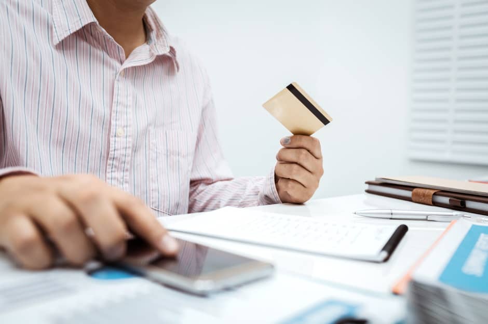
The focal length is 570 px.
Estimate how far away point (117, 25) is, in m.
0.928
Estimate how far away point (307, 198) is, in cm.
87.2
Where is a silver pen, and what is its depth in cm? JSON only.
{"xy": [412, 214], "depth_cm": 74.2}
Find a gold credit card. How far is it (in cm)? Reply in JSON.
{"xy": [297, 110], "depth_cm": 76.7}
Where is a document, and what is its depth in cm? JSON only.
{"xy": [296, 232], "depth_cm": 62.0}
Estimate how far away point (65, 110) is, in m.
0.808
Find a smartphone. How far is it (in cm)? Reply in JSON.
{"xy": [193, 267], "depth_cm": 48.1}
